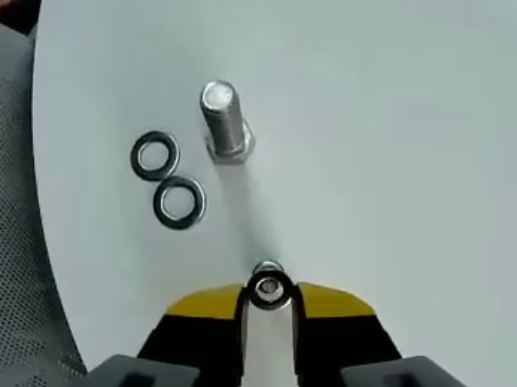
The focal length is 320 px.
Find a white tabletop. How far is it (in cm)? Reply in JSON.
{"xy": [431, 60], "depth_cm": 24.0}
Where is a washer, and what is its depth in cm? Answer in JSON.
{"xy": [268, 288], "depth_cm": 12.1}
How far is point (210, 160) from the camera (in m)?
0.21
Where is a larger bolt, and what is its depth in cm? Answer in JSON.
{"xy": [224, 118], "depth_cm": 15.4}
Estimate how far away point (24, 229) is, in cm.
20.6
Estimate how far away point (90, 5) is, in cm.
27.2
